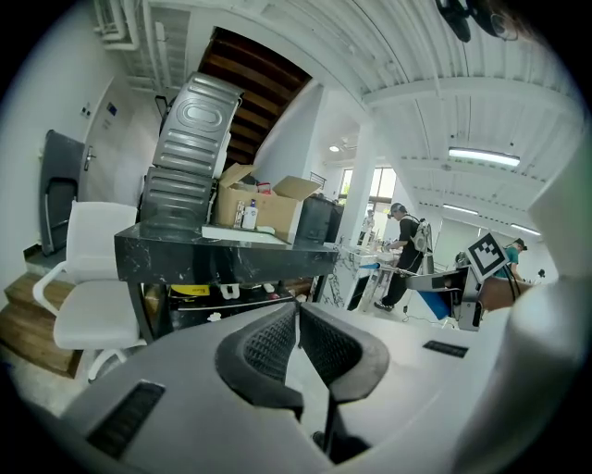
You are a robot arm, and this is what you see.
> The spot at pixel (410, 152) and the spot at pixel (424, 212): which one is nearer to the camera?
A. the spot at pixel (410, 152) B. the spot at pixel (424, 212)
A
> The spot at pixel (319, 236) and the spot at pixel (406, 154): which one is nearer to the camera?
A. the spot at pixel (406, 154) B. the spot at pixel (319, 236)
B
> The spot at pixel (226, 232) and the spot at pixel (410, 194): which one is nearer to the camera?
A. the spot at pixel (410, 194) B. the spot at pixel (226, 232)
B
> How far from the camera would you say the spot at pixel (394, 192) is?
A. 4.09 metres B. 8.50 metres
A
